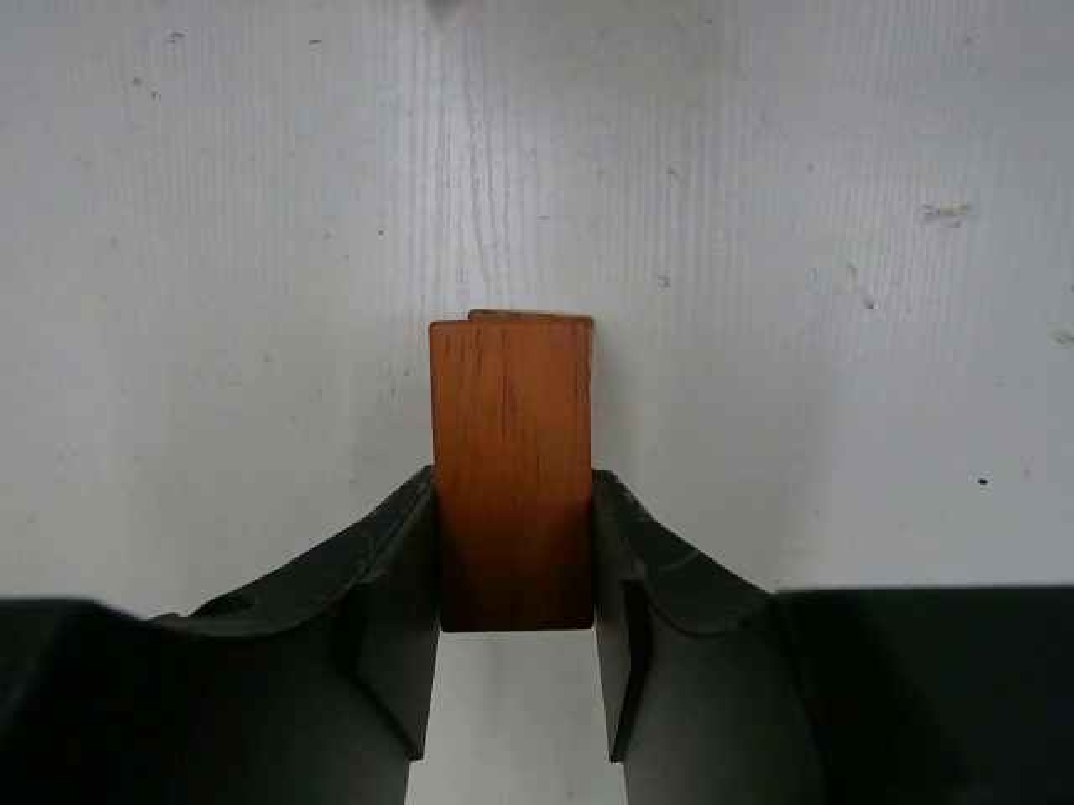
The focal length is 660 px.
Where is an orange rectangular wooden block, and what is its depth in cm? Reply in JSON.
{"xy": [509, 376], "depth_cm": 12.2}
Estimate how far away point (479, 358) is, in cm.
12.2
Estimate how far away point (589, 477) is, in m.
0.125
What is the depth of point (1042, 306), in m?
0.198
